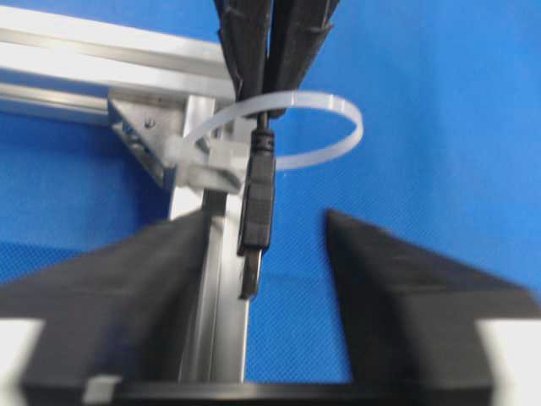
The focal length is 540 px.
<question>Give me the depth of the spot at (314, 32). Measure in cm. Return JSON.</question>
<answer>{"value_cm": 14.9}</answer>
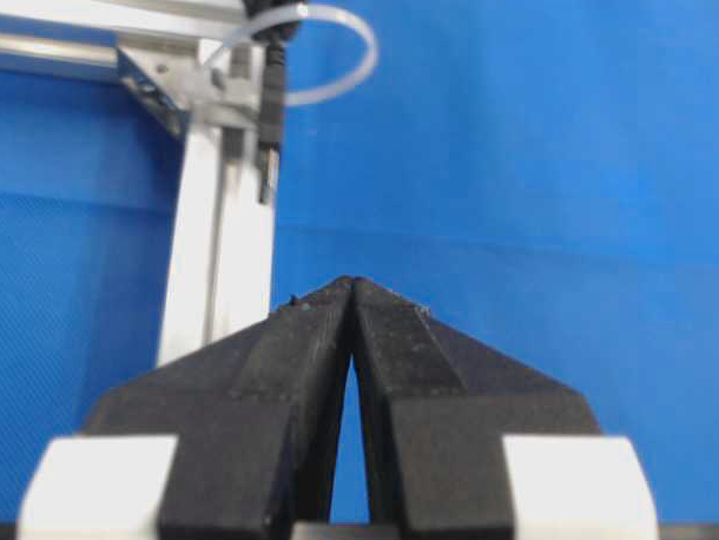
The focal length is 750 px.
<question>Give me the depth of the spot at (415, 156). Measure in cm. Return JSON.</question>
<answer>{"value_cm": 29.9}</answer>
